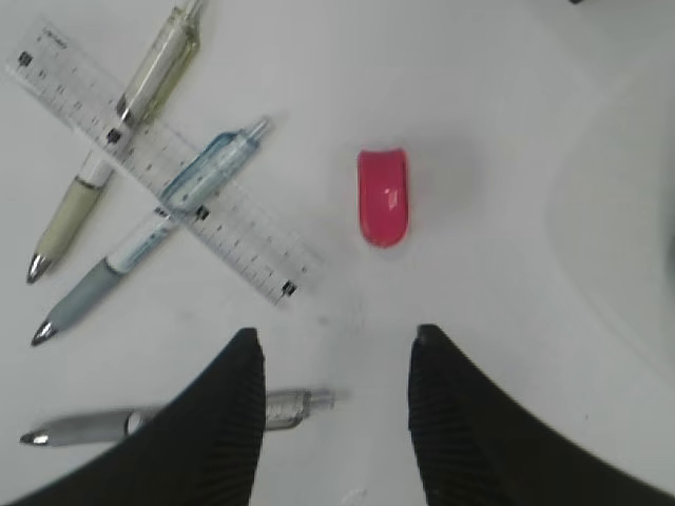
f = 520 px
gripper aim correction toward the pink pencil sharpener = Right: 20 mm, up: 4 mm.
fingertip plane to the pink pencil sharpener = 84 mm.
